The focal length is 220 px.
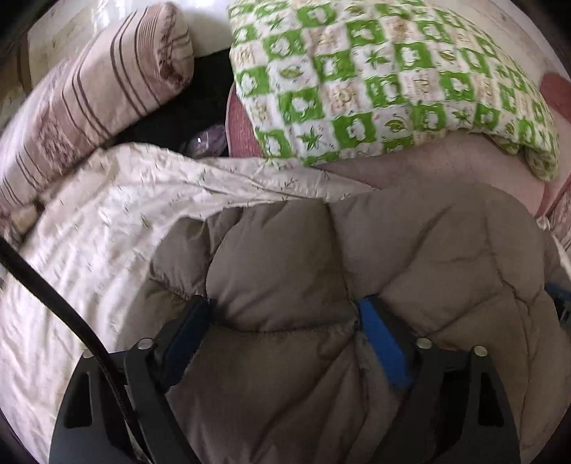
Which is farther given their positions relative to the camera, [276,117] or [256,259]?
[276,117]

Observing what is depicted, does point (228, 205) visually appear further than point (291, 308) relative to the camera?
Yes

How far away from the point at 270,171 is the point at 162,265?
19.0 centimetres

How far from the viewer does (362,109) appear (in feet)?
0.623

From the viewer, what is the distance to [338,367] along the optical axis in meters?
0.095

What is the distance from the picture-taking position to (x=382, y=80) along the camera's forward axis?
0.170 metres

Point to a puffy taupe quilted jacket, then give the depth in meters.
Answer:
[410,250], 0.108 meters

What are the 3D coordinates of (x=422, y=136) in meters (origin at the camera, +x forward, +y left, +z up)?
(0.204, -0.165, 0.121)

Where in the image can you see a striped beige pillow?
(89, 96)

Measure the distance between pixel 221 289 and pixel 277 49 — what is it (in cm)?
24.5

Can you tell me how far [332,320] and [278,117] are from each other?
0.203 m

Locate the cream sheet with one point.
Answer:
(89,232)

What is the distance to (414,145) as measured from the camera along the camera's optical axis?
220mm

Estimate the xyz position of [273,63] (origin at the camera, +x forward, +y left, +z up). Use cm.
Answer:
(18.3, 1.1, 18.9)

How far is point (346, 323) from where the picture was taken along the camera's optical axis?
4.29 inches

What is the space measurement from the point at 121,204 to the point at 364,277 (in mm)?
319

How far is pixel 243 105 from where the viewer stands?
0.215 m

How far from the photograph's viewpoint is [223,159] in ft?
0.931

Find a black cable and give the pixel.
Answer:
(71, 321)

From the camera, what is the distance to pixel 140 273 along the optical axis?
20.5 centimetres

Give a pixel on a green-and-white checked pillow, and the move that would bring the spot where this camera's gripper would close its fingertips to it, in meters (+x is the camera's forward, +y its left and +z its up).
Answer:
[374, 78], offset (0.041, -0.096, 0.203)

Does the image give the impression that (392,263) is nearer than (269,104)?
Yes
